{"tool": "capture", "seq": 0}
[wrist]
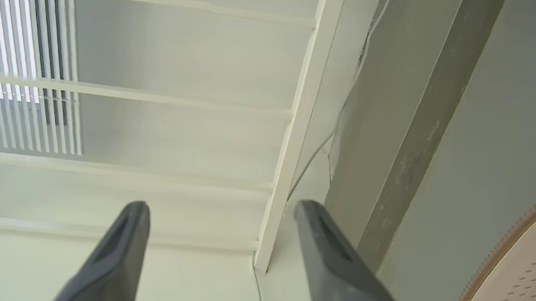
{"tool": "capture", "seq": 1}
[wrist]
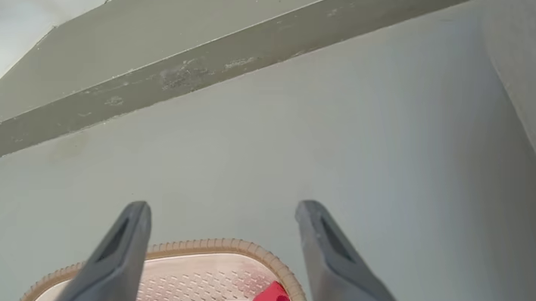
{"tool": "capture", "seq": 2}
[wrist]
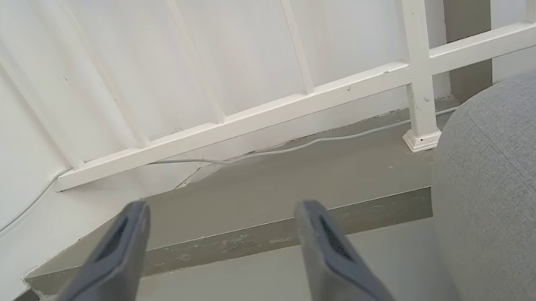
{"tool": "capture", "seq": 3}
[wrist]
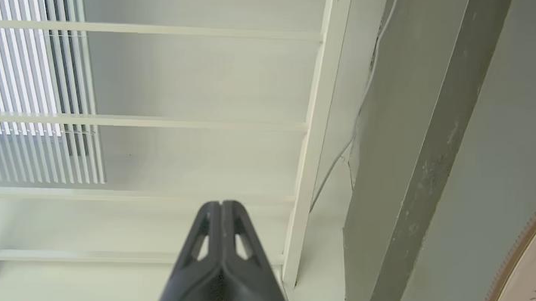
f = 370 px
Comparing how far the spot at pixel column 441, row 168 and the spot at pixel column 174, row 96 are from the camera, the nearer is the spot at pixel column 441, row 168.
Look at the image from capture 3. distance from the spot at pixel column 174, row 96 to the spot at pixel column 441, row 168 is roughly 688 mm
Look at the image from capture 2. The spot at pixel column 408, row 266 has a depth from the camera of 661 mm.
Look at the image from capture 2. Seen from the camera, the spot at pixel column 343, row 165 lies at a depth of 864 mm.
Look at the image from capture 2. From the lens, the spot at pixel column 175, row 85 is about 1025 mm away.
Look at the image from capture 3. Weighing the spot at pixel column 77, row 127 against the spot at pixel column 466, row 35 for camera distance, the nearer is the spot at pixel column 466, row 35.
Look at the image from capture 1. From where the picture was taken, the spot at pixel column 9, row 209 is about 598 mm away.
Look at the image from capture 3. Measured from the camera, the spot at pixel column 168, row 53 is 997 mm away.
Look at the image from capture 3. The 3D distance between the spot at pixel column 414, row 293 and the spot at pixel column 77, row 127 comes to 924 mm.
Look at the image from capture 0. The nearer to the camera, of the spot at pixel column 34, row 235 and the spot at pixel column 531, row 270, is the spot at pixel column 531, row 270.
